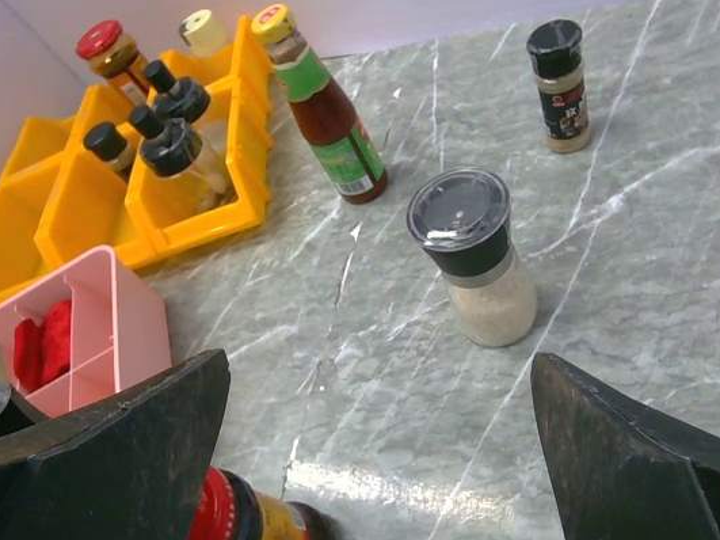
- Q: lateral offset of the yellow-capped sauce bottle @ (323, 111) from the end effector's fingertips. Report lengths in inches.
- 2.3 in to the left.
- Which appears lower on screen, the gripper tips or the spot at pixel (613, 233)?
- In the picture, the gripper tips appear lower than the spot at pixel (613, 233).
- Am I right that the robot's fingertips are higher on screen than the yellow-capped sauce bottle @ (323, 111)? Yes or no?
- No.
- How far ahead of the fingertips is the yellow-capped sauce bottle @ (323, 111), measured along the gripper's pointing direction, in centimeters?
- That'd be 32.5 cm.
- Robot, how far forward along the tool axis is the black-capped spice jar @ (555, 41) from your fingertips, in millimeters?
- Approx. 323 mm.
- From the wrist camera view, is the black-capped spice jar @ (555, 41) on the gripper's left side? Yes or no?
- No.
